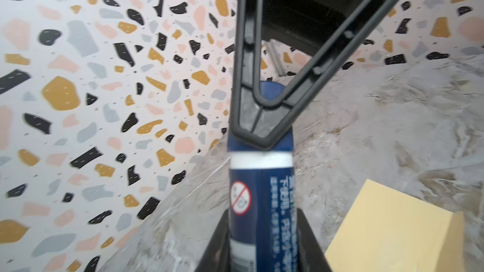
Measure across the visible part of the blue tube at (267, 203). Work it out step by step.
Actual size ≈ 2.3 cm
Edge pixels: (230, 205), (294, 202)
Size in the image = sqrt((294 - 230)^2 + (205 - 202)^2) = 64 px
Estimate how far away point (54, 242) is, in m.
0.41
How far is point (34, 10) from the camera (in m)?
0.39
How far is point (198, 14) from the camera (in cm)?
62.9
